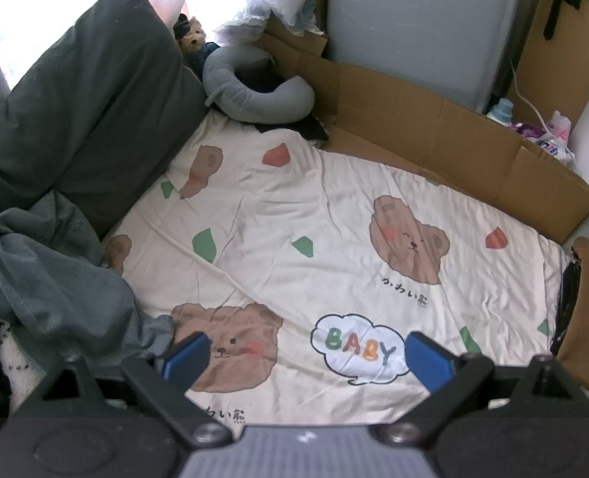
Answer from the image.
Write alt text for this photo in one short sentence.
A gripper reaches over a bed with a printed sheet, cushions and cardboard along its far edge.
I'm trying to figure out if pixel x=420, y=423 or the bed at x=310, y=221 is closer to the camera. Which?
Pixel x=420, y=423
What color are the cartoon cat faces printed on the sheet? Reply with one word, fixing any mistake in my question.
Bears
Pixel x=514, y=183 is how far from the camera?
Roughly 67.4 centimetres
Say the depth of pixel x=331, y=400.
Roughly 46.2 centimetres
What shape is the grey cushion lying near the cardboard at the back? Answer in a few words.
A curved U shape
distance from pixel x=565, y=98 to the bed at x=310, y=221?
Roughly 85.7 centimetres
